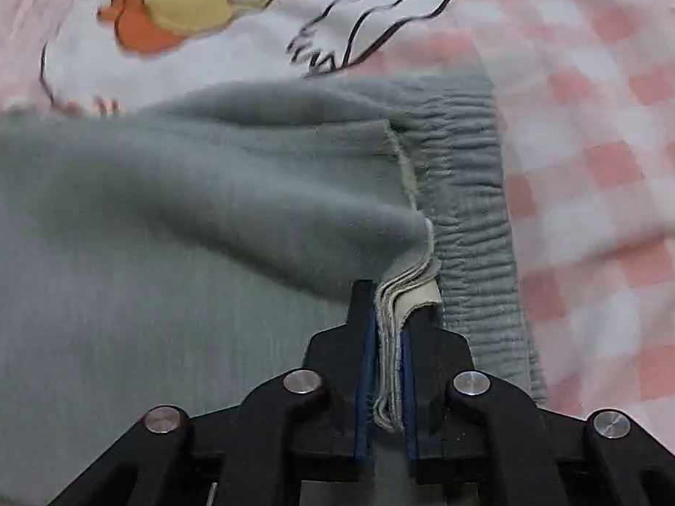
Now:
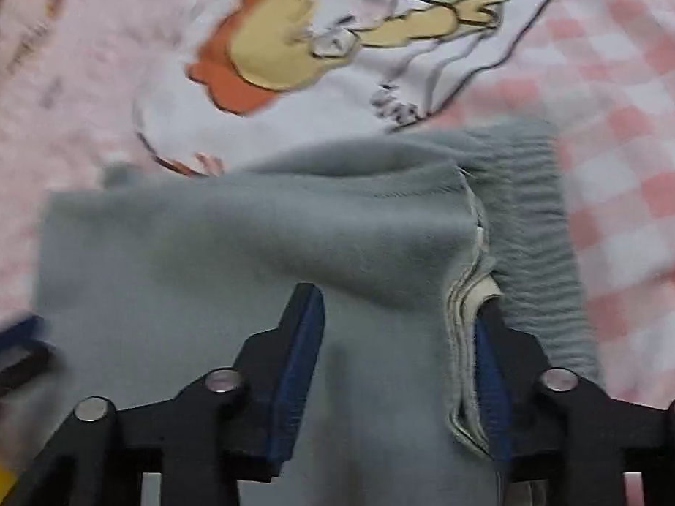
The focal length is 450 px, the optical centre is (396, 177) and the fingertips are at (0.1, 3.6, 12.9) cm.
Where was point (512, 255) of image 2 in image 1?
[443, 228]
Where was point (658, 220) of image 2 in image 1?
[602, 191]
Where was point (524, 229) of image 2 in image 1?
[458, 200]
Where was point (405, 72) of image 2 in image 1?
[325, 18]
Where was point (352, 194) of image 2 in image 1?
[267, 151]
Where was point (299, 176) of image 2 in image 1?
[203, 124]
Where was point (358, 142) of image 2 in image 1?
[269, 87]
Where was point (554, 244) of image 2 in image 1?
[490, 219]
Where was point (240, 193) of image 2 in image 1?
[139, 140]
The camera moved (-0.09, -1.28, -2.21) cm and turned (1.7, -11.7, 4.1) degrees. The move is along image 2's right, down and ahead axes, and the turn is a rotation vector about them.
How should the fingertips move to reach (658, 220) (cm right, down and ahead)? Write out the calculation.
Match in image 1: (602, 191)
Lens distortion: too large to triangulate
Depth by eye ≈ 13.8 cm
Right of the camera ≈ 9.2 cm
Down from the camera ≈ 1.5 cm
Offset = (right, down, depth) − fingertips = (9.2, 1.5, 13.8) − (0.1, 3.6, 12.9) = (9.1, -2.1, 0.9) cm
Between the fingers? no
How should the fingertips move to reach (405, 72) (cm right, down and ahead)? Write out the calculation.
Match in image 1: (325, 18)
Lens distortion: too large to triangulate
Depth by eye ≈ 22.9 cm
Right of the camera = (x − centre x) × depth / focal length = (405 − 396) × 22.9 / 450 = 0.5 cm
Down from the camera = (y − centre y) × depth / focal length = (72 − 177) × 22.9 / 450 = -5.3 cm
Offset = (right, down, depth) − fingertips = (0.5, -5.3, 22.9) − (0.1, 3.6, 12.9) = (0.4, -8.9, 10.0) cm
Between the fingers? no
